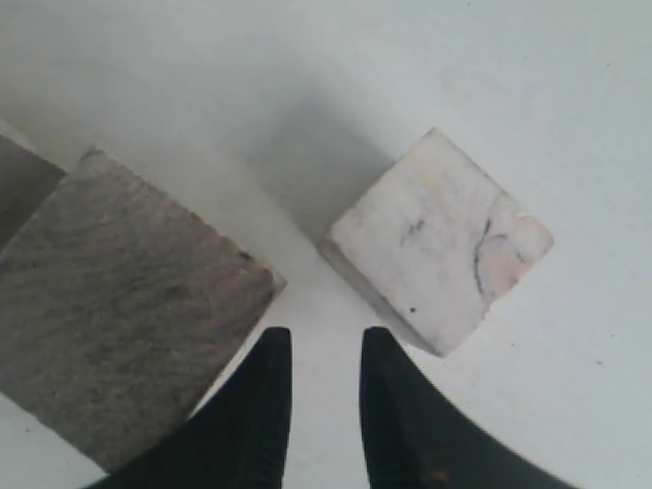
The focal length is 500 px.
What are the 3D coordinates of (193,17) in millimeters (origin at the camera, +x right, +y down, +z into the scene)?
(-41, -65, 159)

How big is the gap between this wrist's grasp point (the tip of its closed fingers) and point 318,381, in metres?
0.030

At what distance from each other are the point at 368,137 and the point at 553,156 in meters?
0.060

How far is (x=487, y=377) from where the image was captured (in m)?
0.152

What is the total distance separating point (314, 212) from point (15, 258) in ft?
0.269

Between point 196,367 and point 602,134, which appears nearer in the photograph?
point 196,367

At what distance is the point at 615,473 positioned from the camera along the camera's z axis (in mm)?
151

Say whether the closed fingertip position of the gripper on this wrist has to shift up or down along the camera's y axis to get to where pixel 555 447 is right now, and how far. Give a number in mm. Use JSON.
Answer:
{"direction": "down", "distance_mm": 33}

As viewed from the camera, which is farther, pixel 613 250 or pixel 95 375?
pixel 613 250

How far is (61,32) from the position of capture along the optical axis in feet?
0.508

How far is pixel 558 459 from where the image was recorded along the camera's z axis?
0.150 m

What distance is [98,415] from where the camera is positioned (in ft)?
0.292

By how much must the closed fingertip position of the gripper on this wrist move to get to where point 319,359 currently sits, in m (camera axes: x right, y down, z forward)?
(-0.003, 0.006, 0.028)

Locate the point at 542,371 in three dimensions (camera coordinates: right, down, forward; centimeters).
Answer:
(6.6, 4.4, 15.3)

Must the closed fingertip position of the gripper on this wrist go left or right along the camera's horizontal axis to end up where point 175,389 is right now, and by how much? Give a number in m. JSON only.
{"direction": "left", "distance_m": 0.028}

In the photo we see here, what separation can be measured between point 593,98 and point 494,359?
0.299ft

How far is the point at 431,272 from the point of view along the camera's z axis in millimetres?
112

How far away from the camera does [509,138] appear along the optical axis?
0.162 meters

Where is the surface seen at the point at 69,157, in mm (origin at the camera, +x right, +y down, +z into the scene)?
(-75, -20, 150)

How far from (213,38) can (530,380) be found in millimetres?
143

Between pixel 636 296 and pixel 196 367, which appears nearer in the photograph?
pixel 196 367

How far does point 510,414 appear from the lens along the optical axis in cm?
15.1

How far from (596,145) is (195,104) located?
129 millimetres

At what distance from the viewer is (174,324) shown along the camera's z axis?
9.2cm
